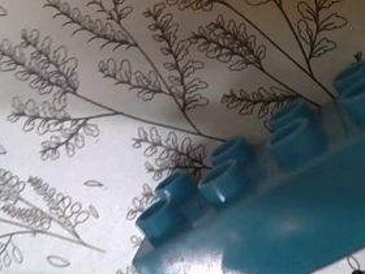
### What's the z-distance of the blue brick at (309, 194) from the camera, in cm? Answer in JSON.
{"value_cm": 10.1}

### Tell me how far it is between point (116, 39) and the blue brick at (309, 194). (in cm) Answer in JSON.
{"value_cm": 5.8}

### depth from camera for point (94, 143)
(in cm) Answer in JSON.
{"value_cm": 13.2}

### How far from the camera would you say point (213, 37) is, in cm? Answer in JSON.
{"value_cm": 11.8}

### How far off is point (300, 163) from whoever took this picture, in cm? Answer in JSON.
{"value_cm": 10.2}

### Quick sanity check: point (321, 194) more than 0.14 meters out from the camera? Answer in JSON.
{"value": false}

